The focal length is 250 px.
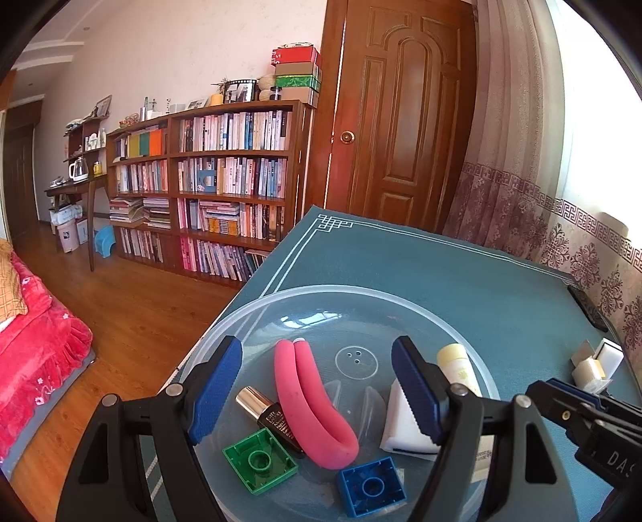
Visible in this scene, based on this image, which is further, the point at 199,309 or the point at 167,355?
the point at 199,309

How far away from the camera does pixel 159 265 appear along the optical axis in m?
1.567

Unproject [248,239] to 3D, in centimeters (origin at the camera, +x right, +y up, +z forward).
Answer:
(-38.3, 20.2, 135.4)

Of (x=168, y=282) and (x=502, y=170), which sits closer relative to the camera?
(x=502, y=170)

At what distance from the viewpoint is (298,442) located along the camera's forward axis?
0.353ft

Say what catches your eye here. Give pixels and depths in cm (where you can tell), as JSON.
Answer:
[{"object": "brown wooden door", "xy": [401, 116], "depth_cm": 100.9}, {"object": "cream tube", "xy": [457, 367], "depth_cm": 13.5}, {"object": "blue building brick", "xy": [371, 486]}, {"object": "bent pink foam tube", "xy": [308, 410], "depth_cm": 12.2}, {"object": "clear plastic bowl", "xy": [399, 303]}, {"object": "shiny metal cap", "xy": [252, 401], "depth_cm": 14.0}]

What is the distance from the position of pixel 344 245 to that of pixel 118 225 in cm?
192.3

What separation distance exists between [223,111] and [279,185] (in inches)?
21.09

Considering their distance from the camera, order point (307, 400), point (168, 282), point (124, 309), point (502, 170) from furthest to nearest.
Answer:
point (168, 282)
point (124, 309)
point (502, 170)
point (307, 400)

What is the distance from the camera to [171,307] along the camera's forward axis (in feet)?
4.024

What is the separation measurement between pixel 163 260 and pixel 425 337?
184.3cm

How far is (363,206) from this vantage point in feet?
4.203

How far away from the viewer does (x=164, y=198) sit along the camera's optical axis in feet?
4.339

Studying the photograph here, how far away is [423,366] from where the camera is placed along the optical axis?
0.277 feet

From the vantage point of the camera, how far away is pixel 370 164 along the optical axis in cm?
116.5

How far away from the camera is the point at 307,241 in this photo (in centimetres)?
39.3

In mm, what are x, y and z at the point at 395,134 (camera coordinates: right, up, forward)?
(404, 714, 1063)

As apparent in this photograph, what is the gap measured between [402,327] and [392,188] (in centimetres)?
115.5
